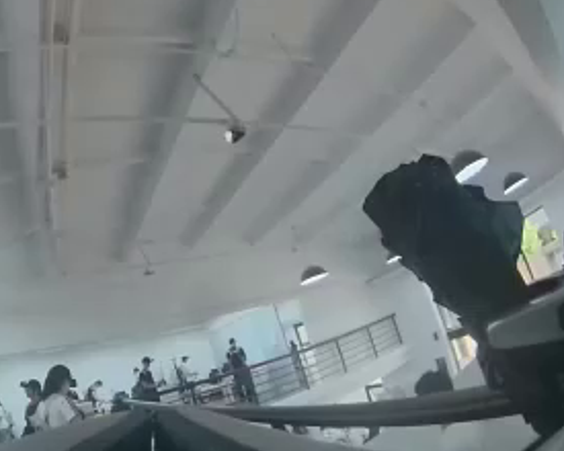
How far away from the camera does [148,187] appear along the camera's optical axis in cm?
336.6

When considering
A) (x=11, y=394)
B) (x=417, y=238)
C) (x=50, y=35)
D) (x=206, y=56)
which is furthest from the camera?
(x=11, y=394)

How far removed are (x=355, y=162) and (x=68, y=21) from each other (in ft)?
14.623

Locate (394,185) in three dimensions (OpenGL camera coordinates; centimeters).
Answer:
(11.2, 3.9, -32.7)

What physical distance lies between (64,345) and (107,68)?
13.596 ft

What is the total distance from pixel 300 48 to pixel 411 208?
10.084 ft

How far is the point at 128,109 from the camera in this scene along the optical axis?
94.37 inches

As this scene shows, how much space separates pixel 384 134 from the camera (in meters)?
4.875

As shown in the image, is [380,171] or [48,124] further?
[380,171]

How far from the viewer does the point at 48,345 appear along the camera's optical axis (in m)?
3.562

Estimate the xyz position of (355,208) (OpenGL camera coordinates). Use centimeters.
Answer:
(145.5, 34.6, -655.0)

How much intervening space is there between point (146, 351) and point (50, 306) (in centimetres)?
182.9

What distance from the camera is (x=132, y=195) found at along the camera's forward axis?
3475 mm

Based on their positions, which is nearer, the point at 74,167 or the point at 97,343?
the point at 74,167

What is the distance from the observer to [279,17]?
2482 mm

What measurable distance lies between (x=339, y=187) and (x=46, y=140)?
4.658 m

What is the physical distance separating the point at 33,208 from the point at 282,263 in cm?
470.3

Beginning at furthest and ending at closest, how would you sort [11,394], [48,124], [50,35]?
[11,394], [48,124], [50,35]

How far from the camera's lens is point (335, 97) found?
12.005 ft

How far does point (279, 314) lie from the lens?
6102 mm

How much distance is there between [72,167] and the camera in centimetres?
248.1

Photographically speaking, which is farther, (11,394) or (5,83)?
(11,394)

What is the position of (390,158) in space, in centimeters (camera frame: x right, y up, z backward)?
(189.7, 113.7, -571.4)
